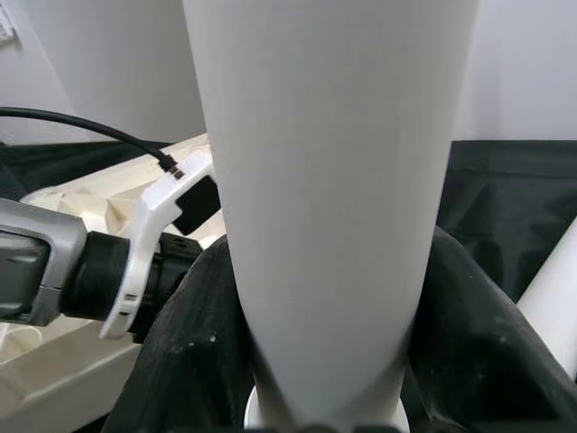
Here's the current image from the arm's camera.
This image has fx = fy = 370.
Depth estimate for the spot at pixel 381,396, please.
0.071 meters
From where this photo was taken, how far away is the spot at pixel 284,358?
0.064 meters
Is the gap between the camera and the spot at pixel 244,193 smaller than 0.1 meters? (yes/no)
Yes
